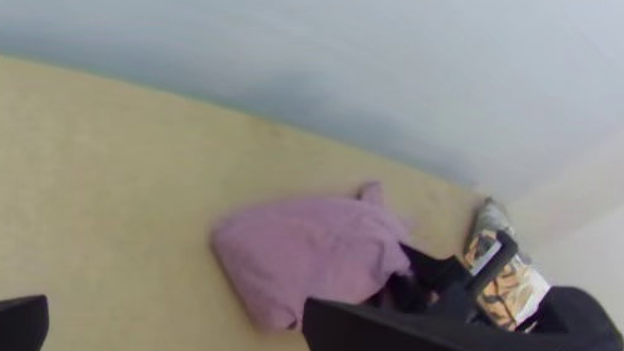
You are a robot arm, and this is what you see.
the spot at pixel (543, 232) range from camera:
153 centimeters
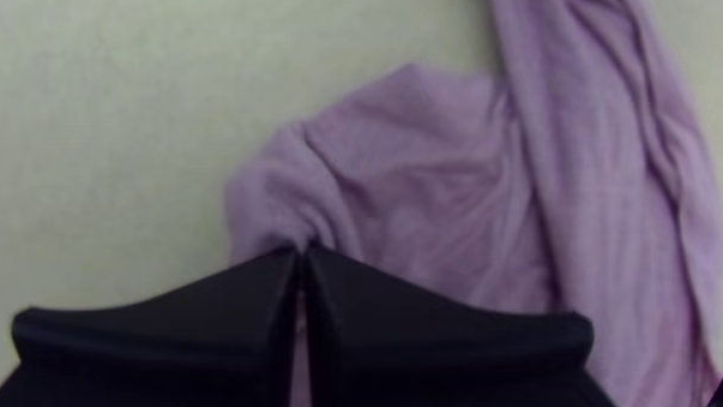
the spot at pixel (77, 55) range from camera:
15 centimeters
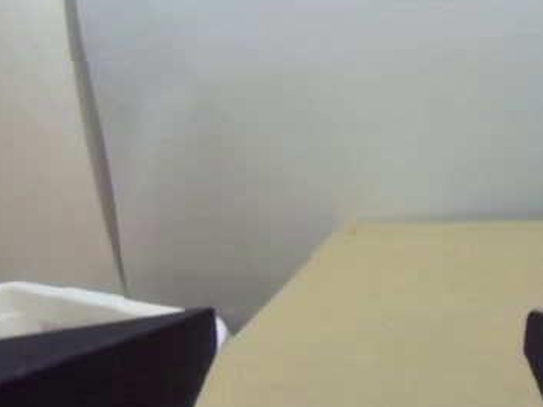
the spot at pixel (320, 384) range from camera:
29 centimeters
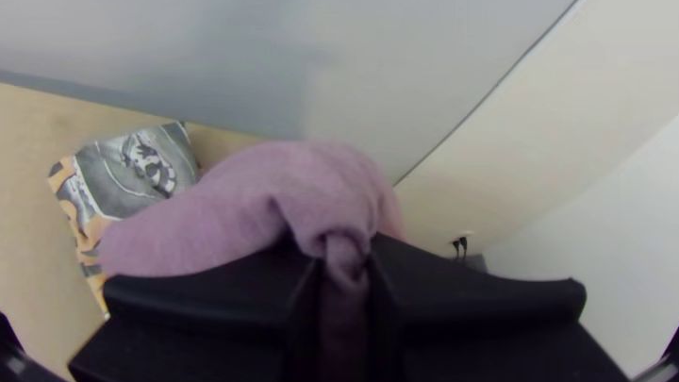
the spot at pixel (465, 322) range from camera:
4 centimeters
